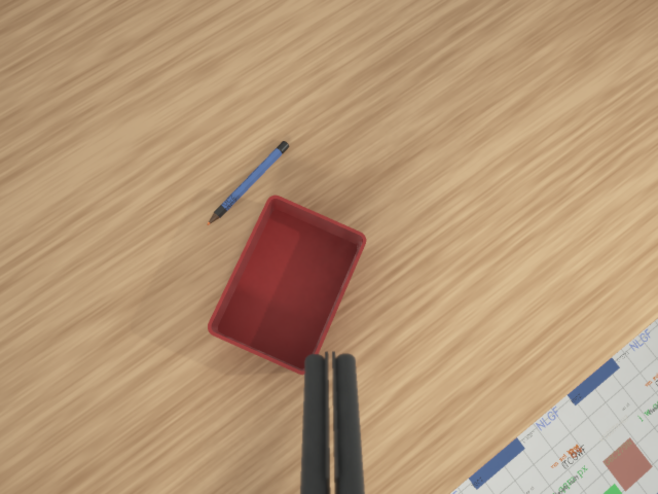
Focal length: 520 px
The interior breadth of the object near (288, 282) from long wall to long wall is 3 inches.
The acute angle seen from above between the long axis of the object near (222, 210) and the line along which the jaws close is 48°.
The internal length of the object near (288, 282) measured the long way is 5 inches.
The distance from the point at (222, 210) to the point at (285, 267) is 3 inches.
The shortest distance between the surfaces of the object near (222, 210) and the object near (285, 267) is 1 inch.
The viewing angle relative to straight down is 11°.
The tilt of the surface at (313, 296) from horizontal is 0°.
